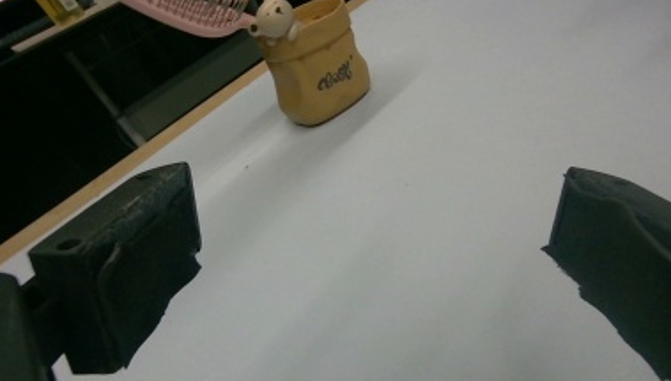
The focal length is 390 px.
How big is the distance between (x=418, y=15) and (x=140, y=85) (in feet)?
4.81

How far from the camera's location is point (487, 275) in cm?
17.5

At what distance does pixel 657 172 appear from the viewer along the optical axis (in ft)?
0.60

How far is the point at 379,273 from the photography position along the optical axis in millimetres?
198

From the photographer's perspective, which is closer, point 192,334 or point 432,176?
point 192,334

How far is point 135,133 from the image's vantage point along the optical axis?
1581 millimetres

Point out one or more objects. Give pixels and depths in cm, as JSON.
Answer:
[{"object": "pink hairbrush", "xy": [185, 4], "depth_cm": 25.2}, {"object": "small tan pouch-like holder", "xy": [319, 69], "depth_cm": 30.2}]

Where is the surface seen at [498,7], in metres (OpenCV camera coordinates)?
(0.163, -0.182, 0.379)

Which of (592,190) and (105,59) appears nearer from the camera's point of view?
(592,190)

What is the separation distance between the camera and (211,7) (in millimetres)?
267

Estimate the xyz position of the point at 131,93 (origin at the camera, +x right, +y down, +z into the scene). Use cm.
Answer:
(-81.8, -39.1, 157.0)

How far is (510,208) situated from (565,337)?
0.07 metres

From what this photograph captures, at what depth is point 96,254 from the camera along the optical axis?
0.209ft

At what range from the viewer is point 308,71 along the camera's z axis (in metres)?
0.30

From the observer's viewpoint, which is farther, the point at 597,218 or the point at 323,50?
the point at 323,50

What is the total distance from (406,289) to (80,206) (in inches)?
14.24

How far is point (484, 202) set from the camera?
0.21 metres

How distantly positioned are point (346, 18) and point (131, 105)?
1529 mm
